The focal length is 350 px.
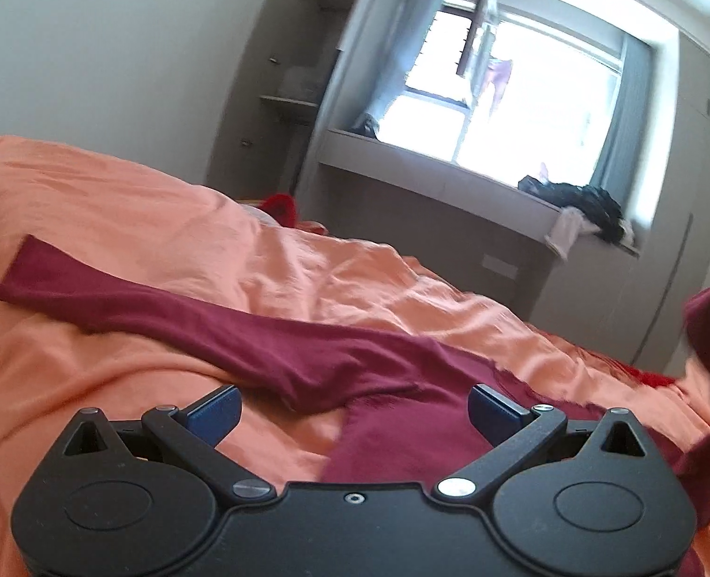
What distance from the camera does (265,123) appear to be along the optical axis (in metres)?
2.021

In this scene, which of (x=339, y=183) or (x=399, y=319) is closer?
(x=399, y=319)

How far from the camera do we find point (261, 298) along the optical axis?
0.481 meters

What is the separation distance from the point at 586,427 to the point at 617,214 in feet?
6.502

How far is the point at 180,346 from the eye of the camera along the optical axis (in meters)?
0.243

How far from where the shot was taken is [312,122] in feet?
5.137

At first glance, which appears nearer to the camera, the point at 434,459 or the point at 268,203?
the point at 434,459

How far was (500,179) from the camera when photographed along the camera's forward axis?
2228mm

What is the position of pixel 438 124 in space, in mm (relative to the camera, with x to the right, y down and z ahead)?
(582, -1153, 2216)

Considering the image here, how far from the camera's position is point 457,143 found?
218.6 cm

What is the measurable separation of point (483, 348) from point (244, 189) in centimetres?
201.1

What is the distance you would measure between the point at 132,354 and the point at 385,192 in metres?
2.152

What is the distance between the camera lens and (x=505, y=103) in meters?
2.173

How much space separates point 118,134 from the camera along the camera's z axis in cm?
115.5

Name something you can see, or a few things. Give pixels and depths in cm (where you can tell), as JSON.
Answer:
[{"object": "dark red long-sleeved shirt", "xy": [360, 368], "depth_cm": 36.3}, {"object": "window ledge", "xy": [444, 176]}, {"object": "open wardrobe", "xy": [294, 87], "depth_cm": 190.3}, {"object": "orange bed cover", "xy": [116, 223], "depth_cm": 41.6}]

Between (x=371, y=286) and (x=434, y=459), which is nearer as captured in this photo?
(x=434, y=459)

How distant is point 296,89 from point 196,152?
74.3 centimetres

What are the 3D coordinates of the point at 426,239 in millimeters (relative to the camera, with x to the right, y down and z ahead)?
(459, -317, 2224)
